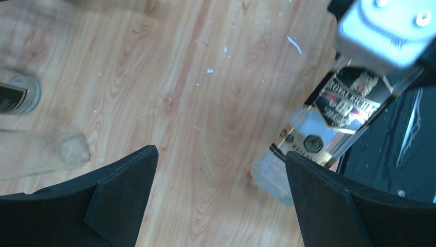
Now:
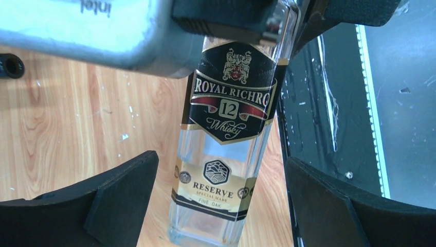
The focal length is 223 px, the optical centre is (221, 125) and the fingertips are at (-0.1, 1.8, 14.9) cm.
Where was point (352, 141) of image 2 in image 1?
[419, 164]
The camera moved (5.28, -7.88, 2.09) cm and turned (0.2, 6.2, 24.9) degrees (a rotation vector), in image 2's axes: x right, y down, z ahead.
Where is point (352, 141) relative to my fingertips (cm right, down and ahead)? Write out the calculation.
Match in image 1: (419, 164)
Lens distortion: small
With the camera's turn undone = (419, 164) rotated by (-0.2, -6.2, -24.9) degrees = (378, 87)
Parallax in y = 87 − 141 = -54 px
Pixels from centre = 87 − 125 = -38 px
Depth = (focal length × move down − pixels from centre × move ahead) ÷ parallax = (223 × (-7.88) − (-38) × 2.09) ÷ (-54) = (-1757.24 − (-79.42)) ÷ (-54) = -1677.82 ÷ (-54) = 31.1 cm
Right of the camera ≈ 18.5 cm
Down from the camera ≈ 2.2 cm
Offset = (right, down, depth) − fingertips = (18.5, 2.2, 31.1) − (-0.1, 1.8, 14.9) = (18.6, 0.4, 16.2) cm
Would closing now pinch that exact spot? no
